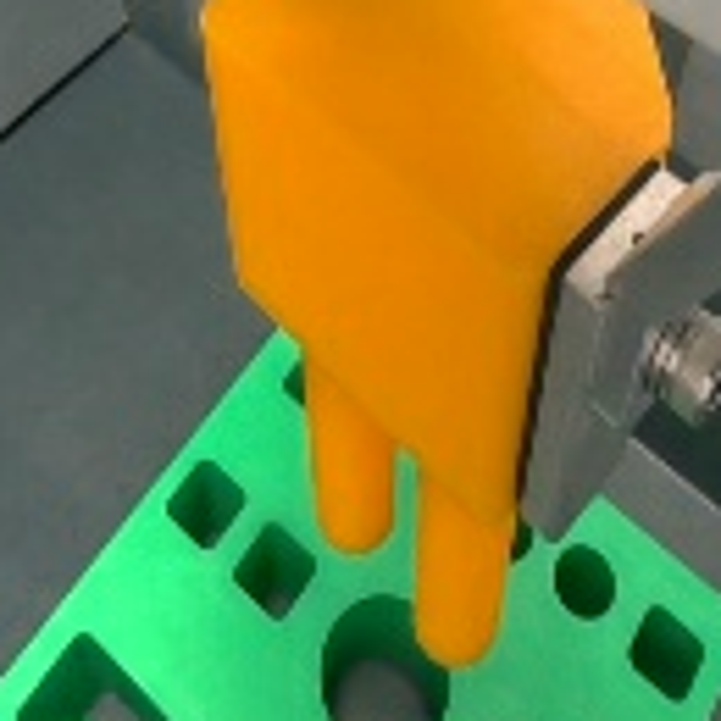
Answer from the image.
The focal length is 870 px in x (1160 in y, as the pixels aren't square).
Camera-to-point at (58, 2) range? I need it in inches. Leave out the unit.
=> 21.8
Any idea how far the point at (468, 562) is from the point at (551, 596)? I need it in inches. Leave out the unit.
=> 7.7
Which is farther out, the point at (402, 135) or the point at (468, 562)?
=> point at (468, 562)
